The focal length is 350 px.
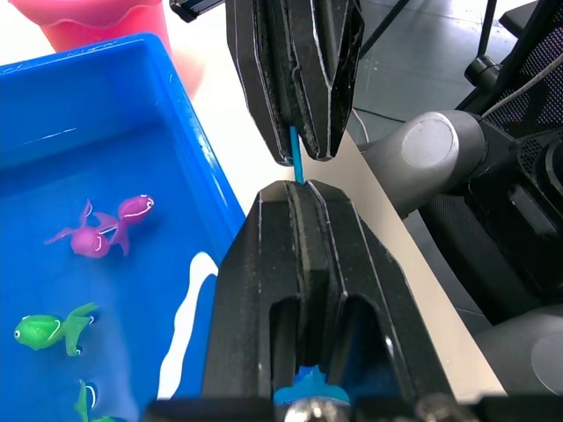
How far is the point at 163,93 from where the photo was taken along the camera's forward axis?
23.5cm

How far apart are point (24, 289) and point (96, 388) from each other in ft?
0.258

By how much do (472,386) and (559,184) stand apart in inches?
8.49

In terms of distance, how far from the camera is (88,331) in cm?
19.7

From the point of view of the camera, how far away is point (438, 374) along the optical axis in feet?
0.188

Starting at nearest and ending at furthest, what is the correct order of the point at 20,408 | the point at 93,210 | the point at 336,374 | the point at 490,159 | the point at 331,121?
1. the point at 336,374
2. the point at 331,121
3. the point at 20,408
4. the point at 93,210
5. the point at 490,159

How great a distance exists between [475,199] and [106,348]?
1.314 ft

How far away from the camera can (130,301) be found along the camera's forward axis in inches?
8.08

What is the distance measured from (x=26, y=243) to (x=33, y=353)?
7.2 centimetres

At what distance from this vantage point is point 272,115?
95 millimetres

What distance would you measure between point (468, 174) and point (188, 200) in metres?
0.330

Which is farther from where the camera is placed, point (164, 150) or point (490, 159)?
point (490, 159)

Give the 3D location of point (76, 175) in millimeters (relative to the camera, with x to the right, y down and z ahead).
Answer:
(-146, -24, 246)

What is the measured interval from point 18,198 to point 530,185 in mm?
438

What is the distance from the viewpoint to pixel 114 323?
7.85 inches

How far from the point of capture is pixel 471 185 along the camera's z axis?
40.3cm

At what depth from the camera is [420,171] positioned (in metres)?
0.396

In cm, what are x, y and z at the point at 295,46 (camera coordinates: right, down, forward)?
(0.4, -4.2, 8.8)

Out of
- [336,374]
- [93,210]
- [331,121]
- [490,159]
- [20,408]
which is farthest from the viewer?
[490,159]

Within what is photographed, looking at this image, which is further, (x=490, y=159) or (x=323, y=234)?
(x=490, y=159)

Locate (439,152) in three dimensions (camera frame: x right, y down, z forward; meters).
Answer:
(0.178, -0.063, 0.382)

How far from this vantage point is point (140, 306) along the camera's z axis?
0.669ft

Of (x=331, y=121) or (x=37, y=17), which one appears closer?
(x=331, y=121)
